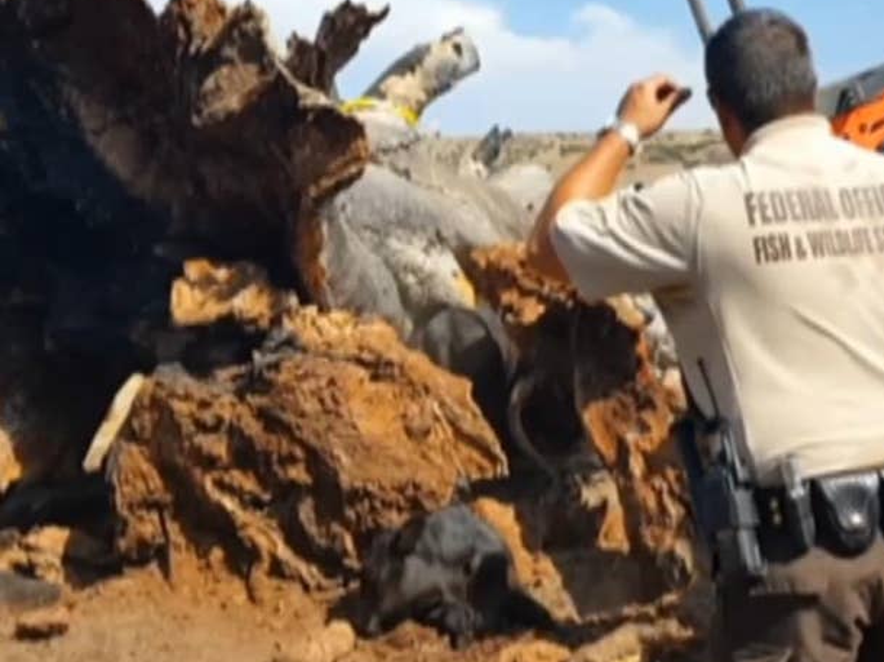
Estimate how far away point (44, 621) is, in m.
7.93
